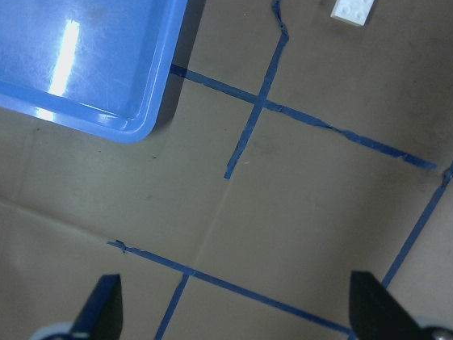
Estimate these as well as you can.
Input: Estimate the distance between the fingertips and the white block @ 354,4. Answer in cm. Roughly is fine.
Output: 35
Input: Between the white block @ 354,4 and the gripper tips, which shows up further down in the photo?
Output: the gripper tips
